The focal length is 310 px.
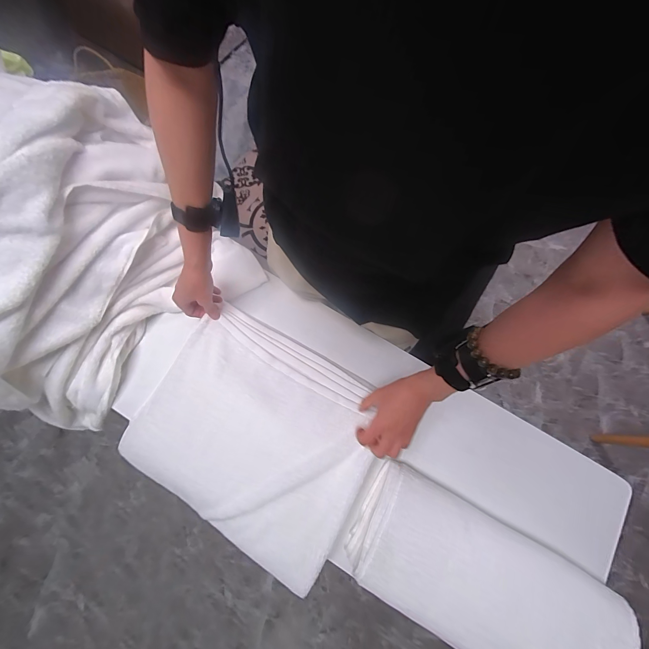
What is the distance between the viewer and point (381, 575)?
464 mm

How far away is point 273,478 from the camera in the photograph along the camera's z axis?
1.703 ft

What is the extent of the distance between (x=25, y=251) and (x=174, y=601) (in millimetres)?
1321

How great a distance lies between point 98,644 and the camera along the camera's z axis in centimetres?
108.5

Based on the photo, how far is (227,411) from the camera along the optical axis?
555 millimetres

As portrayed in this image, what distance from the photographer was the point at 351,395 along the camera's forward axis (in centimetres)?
56.5

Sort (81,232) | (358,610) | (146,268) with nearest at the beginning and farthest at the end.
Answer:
(81,232), (146,268), (358,610)

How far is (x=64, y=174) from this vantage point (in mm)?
491

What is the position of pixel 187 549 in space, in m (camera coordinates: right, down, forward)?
(-0.528, 0.869, 1.185)

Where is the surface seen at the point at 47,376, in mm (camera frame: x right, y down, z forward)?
(-505, 94, 559)

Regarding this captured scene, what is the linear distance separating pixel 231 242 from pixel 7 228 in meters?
0.369

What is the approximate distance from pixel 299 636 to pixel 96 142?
5.132ft

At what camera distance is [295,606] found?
1.112 metres

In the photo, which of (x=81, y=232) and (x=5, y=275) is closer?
(x=5, y=275)

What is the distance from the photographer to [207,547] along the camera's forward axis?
1.170m

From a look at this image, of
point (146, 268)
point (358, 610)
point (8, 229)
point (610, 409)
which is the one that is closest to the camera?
point (8, 229)

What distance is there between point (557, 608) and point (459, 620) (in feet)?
0.508

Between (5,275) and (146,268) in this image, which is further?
(146,268)

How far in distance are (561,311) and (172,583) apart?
5.027ft

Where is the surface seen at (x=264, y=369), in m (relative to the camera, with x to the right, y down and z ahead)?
(-0.114, 0.085, 0.580)

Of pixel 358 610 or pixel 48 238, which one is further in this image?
pixel 358 610

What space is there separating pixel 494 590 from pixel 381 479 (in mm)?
218

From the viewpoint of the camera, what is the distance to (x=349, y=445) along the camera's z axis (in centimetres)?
53.7
